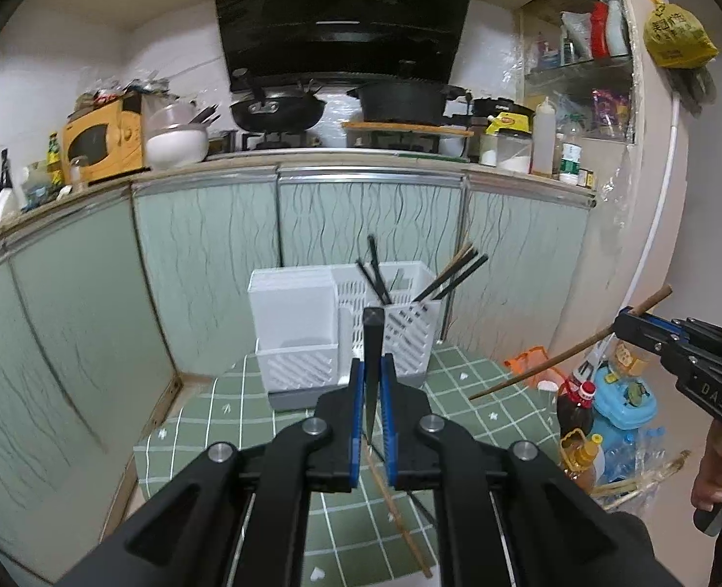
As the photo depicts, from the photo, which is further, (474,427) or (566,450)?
(566,450)

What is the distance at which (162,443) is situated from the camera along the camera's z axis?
309mm

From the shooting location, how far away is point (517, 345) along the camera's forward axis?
883 mm

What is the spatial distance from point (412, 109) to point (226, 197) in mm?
588

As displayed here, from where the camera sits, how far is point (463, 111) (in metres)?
1.05

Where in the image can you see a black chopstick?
(372, 333)

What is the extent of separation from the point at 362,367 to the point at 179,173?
762 mm

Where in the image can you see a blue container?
(622, 401)

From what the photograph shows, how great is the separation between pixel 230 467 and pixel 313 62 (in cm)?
125.9

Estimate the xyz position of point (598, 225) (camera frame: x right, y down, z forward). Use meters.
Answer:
(0.696, -0.202, 0.660)

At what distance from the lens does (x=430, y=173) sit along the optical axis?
65.3 cm

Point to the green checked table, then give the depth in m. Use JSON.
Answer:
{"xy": [466, 387], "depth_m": 0.453}

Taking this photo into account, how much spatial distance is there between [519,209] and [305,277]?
0.60m

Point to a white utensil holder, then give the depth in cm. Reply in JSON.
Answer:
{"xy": [290, 303], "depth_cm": 35.3}

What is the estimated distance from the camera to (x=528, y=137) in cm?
65.1

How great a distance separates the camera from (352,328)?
36.9 centimetres

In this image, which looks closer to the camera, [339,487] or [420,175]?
[339,487]

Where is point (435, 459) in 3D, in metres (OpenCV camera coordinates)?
(0.019, 0.042, 0.067)

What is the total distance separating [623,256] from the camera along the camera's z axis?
1.900 ft

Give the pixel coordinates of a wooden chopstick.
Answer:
(543, 366)

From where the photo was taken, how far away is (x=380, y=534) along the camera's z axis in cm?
24.3

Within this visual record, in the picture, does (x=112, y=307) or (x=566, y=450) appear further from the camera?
(x=112, y=307)
